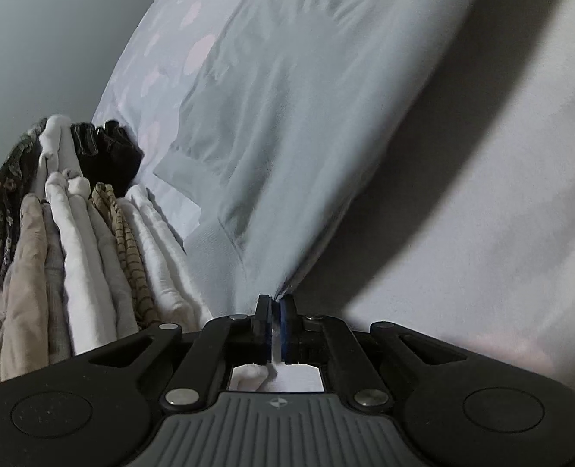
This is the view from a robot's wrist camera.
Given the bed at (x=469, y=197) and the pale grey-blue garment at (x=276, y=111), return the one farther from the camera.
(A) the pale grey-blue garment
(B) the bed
(A) the pale grey-blue garment
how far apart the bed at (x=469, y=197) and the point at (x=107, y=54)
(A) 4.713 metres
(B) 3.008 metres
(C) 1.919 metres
(C) 1.919 metres
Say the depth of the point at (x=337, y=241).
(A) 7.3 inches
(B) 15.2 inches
(A) 7.3 inches
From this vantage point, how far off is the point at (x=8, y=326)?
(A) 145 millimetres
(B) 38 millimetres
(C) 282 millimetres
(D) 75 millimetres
(A) 145 millimetres
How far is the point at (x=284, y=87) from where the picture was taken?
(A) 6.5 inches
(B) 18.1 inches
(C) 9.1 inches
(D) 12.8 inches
(C) 9.1 inches
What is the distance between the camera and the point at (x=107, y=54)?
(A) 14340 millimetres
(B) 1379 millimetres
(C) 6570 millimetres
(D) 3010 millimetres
(B) 1379 millimetres
